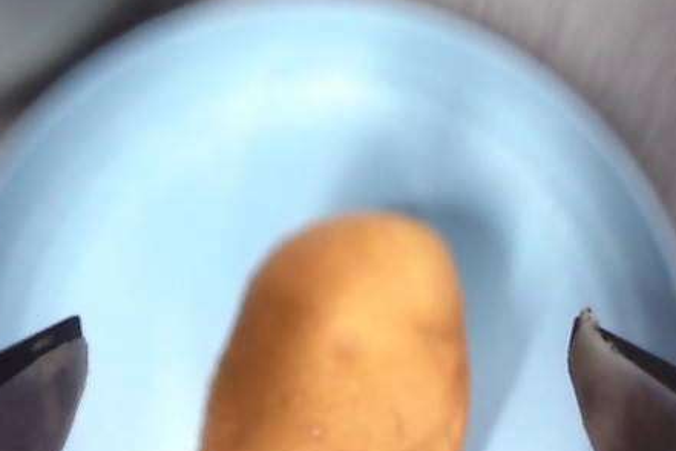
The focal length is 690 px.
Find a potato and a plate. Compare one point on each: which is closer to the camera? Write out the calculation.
Potato: pixel (338, 410), depth: about 13.9 cm
Plate: pixel (246, 118), depth: about 20.9 cm
Compare the depths: 13.9 < 20.9
Closer: potato
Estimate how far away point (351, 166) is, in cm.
20.5
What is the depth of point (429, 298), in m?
0.146
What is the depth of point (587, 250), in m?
0.189
